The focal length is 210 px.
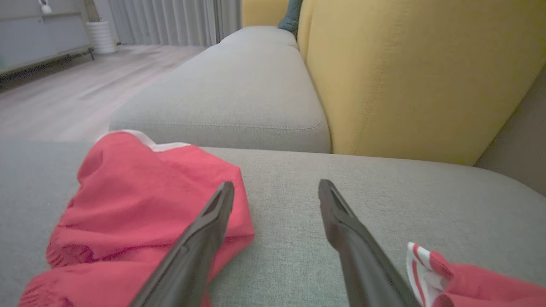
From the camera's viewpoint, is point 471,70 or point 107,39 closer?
point 471,70

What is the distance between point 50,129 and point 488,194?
5.791 feet

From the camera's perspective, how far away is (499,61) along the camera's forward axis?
1.039ft

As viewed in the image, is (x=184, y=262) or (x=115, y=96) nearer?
(x=184, y=262)

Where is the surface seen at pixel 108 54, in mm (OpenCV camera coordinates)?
(-2143, -1509, 2640)

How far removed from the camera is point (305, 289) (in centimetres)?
16.3

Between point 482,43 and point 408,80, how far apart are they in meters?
0.114

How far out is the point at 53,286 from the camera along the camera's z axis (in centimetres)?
9.7

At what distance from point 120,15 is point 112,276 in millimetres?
4297

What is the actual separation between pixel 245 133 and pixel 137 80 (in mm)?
1828

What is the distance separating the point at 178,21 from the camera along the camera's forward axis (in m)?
3.033

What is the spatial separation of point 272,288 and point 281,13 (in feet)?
8.670

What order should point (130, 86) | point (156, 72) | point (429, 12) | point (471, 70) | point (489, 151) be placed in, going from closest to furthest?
point (429, 12) → point (471, 70) → point (489, 151) → point (130, 86) → point (156, 72)

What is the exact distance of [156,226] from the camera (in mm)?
144

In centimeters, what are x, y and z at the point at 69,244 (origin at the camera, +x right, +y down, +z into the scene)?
(-13.2, 4.8, 13.1)

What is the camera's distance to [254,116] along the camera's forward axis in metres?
0.496

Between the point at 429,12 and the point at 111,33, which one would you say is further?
the point at 111,33

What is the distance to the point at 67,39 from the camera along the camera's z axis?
2.008 metres

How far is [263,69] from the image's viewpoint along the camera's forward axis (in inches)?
29.89

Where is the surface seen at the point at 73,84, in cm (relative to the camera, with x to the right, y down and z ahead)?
(-167.9, -72.6, 169.5)

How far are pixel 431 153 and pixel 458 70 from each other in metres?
0.164

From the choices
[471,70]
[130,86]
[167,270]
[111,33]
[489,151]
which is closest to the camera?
[167,270]

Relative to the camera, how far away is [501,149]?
1.361 feet
